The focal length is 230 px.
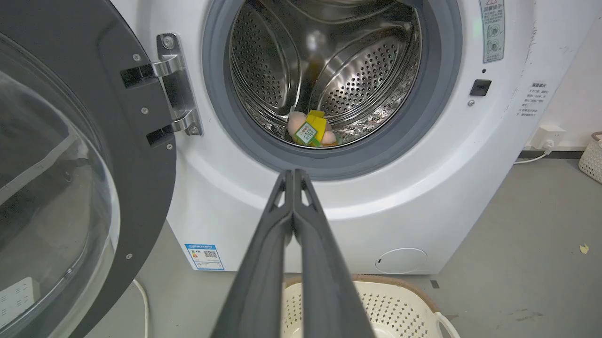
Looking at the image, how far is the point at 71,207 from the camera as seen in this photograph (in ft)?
0.80

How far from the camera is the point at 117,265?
0.28 meters

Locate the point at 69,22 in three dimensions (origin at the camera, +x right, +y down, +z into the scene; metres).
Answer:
(-0.195, -0.122, 0.187)

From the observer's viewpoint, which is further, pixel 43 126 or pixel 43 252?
pixel 43 252

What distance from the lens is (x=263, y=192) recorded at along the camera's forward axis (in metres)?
0.43

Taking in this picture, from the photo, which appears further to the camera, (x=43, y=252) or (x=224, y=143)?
(x=224, y=143)

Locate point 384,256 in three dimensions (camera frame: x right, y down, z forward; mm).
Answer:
(197, 208, 506)

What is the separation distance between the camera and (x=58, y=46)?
0.19m

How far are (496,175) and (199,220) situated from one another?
53.6cm

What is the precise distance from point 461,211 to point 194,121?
48.9 centimetres

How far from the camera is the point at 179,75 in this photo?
0.999 ft

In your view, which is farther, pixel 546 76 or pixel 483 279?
pixel 483 279

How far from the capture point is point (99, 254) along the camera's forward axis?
21.0 cm

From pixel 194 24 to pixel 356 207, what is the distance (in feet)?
1.26

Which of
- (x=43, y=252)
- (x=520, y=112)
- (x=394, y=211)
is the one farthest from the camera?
(x=394, y=211)

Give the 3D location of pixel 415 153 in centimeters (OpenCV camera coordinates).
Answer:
(19.4, -1.6, 36.9)

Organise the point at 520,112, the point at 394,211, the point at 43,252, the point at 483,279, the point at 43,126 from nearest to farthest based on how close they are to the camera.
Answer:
the point at 43,126, the point at 43,252, the point at 520,112, the point at 394,211, the point at 483,279

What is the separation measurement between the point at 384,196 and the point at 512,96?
0.773 feet

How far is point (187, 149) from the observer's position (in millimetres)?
369

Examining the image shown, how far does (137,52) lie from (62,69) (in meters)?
0.07

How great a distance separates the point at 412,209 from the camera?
41.3 centimetres

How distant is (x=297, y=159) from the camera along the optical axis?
419mm

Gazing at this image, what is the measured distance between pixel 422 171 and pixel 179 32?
41.5 centimetres
